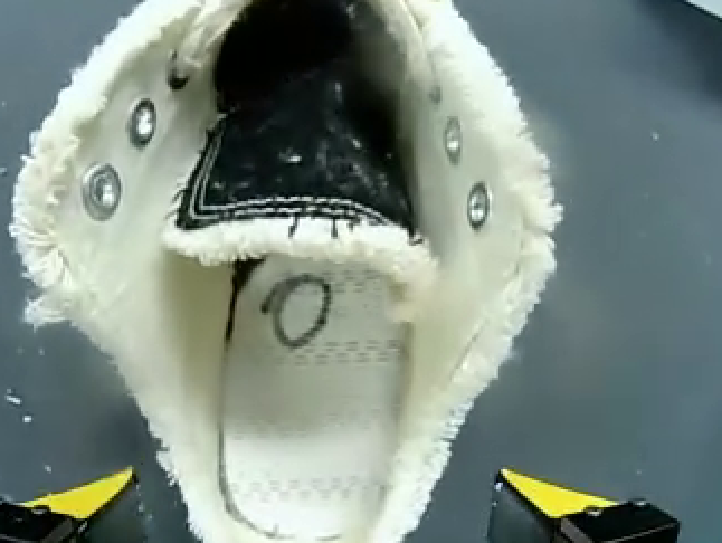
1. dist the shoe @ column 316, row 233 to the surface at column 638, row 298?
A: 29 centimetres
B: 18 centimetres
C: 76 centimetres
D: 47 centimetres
B
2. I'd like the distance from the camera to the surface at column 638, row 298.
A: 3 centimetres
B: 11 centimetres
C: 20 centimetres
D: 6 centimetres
C
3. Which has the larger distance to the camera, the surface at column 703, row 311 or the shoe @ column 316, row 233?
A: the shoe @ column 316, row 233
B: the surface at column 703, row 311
B
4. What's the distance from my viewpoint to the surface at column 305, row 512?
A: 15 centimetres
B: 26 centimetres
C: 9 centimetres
A
